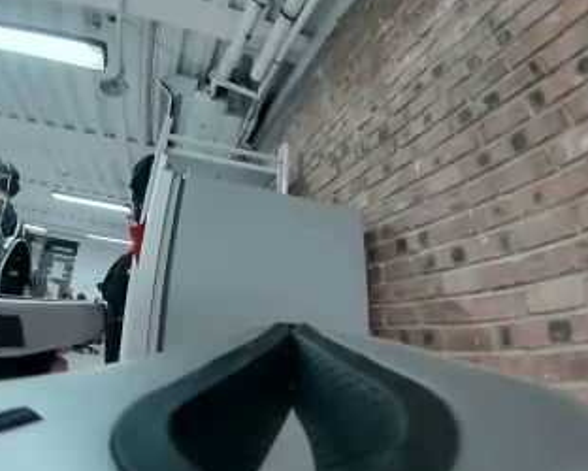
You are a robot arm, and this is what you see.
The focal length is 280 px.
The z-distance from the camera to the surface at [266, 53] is 131 centimeters.
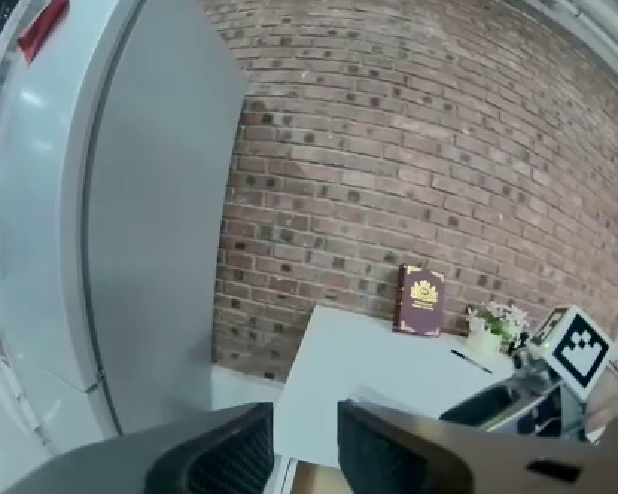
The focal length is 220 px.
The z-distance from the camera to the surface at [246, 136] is 79 centimeters.
